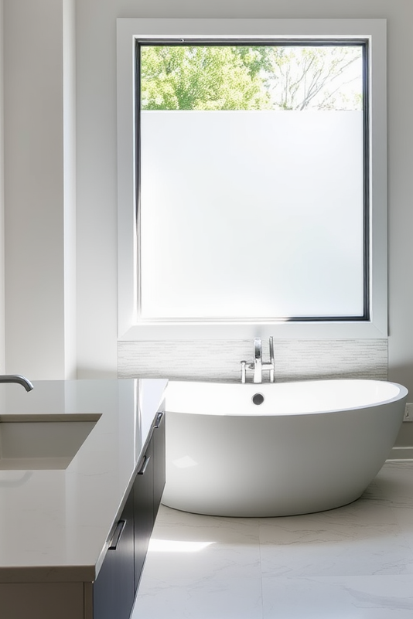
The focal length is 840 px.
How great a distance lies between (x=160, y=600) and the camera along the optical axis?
10.5ft

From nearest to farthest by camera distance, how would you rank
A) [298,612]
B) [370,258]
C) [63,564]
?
[63,564]
[298,612]
[370,258]

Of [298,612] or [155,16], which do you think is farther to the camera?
[155,16]

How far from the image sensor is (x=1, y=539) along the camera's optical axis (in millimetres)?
1675

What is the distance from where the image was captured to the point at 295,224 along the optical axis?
459 centimetres

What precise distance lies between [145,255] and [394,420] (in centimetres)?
162

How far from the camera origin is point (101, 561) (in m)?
1.61

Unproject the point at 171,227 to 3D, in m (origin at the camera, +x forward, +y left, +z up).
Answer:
(4.60, 0.19, 0.45)

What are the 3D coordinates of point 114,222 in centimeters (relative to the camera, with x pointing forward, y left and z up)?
(448, 48, 46)

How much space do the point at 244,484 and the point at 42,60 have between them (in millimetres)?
2222

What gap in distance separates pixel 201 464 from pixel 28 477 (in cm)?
180

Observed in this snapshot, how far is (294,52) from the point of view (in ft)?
14.5

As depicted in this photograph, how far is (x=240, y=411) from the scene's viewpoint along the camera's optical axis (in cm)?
442

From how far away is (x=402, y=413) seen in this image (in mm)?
3920

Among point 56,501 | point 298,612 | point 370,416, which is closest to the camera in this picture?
point 56,501

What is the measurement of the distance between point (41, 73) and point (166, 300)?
4.50ft

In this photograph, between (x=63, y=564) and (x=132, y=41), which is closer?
(x=63, y=564)

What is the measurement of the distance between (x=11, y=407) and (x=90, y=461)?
686mm

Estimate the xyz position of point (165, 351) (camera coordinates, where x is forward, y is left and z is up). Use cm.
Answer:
(453, 21, -21)

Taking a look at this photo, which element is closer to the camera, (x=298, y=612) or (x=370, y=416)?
(x=298, y=612)

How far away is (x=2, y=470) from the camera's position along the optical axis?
2354 millimetres

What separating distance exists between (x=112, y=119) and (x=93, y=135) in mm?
133

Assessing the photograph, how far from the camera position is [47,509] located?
183 centimetres
